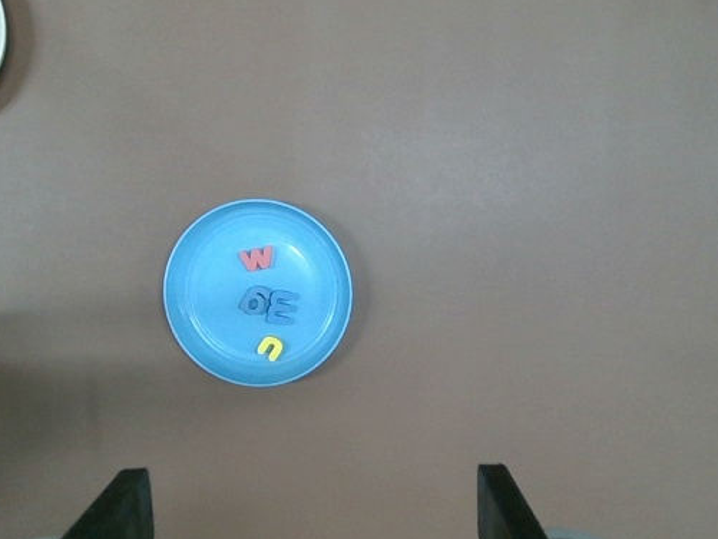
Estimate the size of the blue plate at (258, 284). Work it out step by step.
Real span ≈ 19.8 cm
Edge pixels: (258, 199), (258, 386)
Span in the image = 386 − 199 = 187 px
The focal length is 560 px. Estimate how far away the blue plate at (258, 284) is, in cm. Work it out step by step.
Distance from the camera = focal length × real span ÷ span in the image = 560 × 19.8 ÷ 187 = 59.3 cm
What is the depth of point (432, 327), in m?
0.61
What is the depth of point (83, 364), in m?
0.61
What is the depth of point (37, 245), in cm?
59.9
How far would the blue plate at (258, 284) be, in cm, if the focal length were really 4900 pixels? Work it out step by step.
Distance from the camera = focal length × real span ÷ span in the image = 4900 × 19.8 ÷ 187 = 518.8 cm
